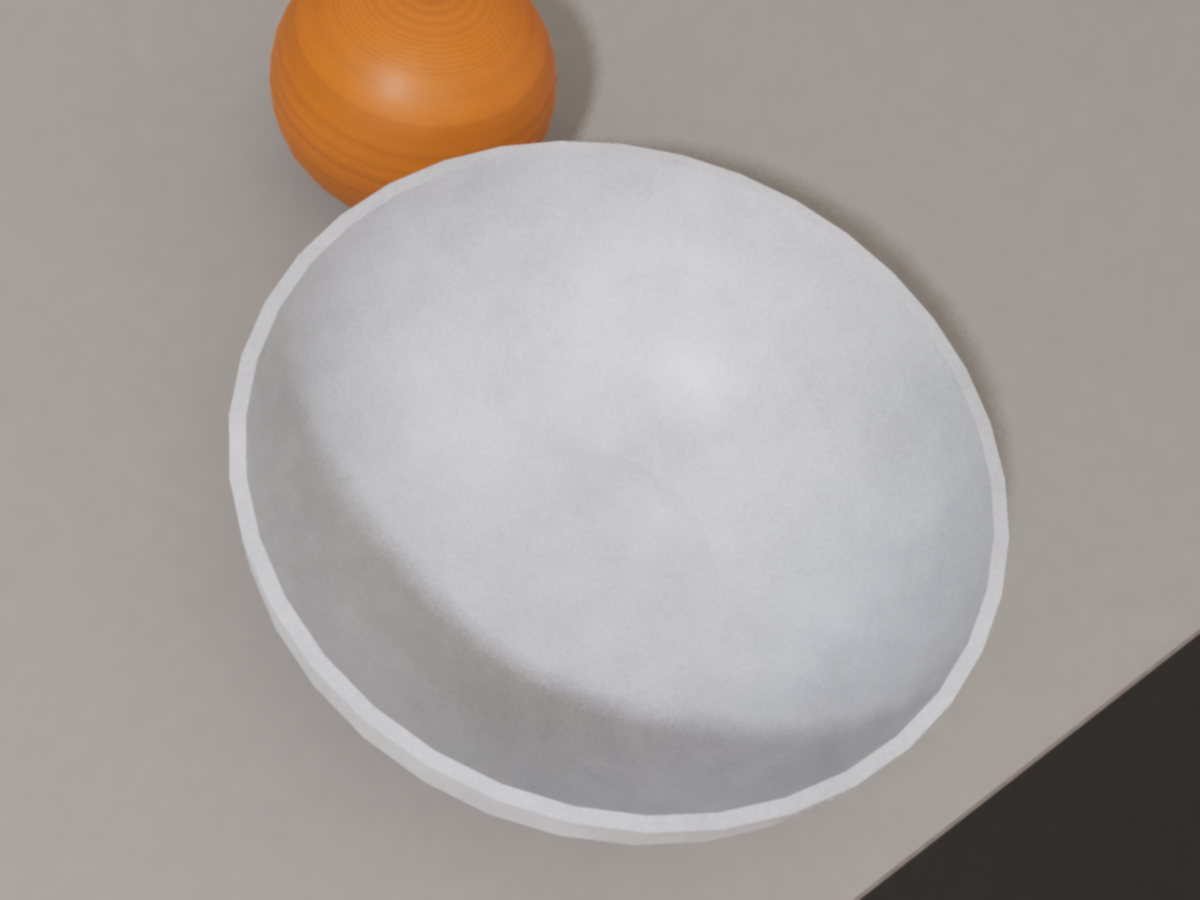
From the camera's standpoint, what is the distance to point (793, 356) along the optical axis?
0.390m

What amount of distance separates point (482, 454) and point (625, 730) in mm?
70

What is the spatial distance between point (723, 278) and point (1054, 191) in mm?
126

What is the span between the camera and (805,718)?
35.4 cm

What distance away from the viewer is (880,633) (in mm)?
361

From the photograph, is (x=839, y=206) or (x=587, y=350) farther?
(x=839, y=206)

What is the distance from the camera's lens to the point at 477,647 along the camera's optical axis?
1.191 feet

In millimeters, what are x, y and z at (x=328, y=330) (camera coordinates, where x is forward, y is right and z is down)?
(359, -56, -24)

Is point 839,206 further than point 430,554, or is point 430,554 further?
point 839,206

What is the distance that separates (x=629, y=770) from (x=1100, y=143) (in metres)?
0.238

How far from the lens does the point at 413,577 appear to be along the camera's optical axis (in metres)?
0.367

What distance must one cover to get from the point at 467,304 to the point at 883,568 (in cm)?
10.6

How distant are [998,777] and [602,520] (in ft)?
0.333

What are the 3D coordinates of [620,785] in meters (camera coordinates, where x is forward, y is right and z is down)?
(0.343, 0.004, 0.066)

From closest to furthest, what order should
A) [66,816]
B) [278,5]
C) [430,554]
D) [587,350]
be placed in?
[66,816] → [430,554] → [587,350] → [278,5]

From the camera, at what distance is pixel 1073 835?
51.11 inches

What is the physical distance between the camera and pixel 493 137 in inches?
15.10

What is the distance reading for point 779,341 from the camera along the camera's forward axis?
39.1 cm

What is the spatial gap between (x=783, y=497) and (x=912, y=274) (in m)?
0.086

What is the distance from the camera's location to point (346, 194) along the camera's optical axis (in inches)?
15.52

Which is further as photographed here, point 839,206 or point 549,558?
point 839,206

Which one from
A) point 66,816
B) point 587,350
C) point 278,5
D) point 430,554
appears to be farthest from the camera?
point 278,5

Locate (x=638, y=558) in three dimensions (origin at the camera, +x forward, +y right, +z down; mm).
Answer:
(381, 8, 24)
